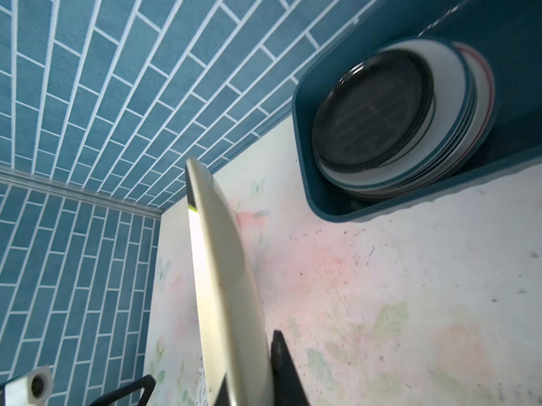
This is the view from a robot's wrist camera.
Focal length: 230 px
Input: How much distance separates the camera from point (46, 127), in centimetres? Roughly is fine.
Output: 49 cm
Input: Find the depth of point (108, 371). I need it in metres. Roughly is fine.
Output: 0.63 m
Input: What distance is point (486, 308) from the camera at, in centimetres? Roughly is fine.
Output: 23 cm
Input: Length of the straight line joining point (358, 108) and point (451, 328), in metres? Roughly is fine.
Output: 0.26 m
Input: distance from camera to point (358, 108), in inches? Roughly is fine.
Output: 12 in
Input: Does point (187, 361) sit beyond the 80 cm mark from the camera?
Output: no
